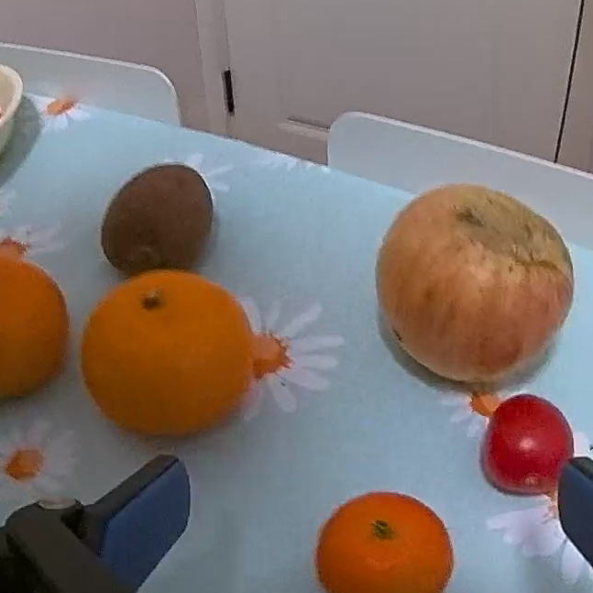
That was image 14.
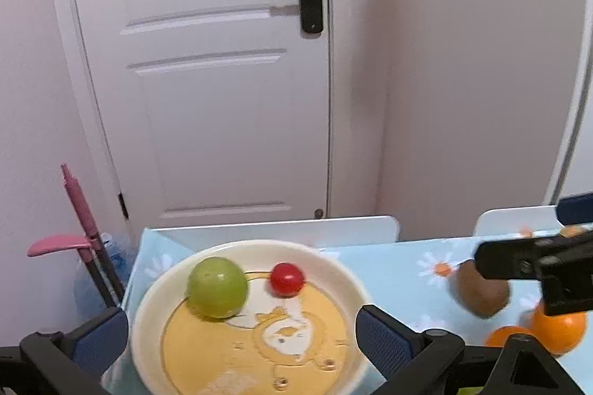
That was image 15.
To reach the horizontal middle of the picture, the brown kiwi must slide left.
